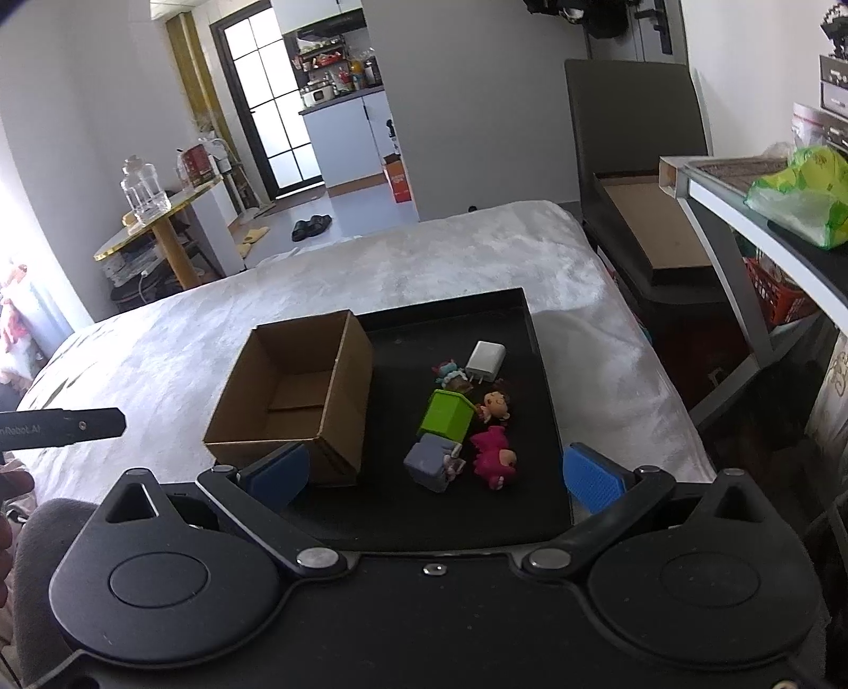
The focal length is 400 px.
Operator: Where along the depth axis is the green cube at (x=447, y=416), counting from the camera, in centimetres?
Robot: About 38.0 centimetres.
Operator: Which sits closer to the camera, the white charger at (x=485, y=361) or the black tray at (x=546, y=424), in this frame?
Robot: The black tray.
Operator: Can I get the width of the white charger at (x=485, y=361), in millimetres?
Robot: About 38 millimetres.
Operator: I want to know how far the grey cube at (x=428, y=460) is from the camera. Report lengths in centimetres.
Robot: About 35.2 centimetres.
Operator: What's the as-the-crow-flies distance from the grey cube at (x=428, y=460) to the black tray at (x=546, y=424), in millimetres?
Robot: About 130 millimetres.
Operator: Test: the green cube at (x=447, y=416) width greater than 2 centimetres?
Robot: Yes.
